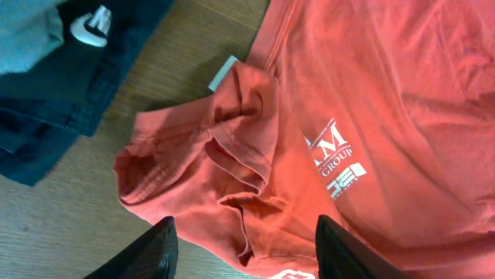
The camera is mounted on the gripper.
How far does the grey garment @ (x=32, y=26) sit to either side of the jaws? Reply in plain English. Something like 0.103 metres left.
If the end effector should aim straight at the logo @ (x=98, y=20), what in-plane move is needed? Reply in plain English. Jog 0.087 metres left and 0.071 metres up.
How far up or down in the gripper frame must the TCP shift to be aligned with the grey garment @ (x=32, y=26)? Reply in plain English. Shift 0.068 metres up to line up.
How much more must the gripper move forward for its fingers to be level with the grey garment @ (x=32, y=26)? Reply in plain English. 0.060 metres from the fingertips.
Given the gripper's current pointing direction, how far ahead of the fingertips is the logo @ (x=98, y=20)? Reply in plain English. 0.091 metres along the approach axis.
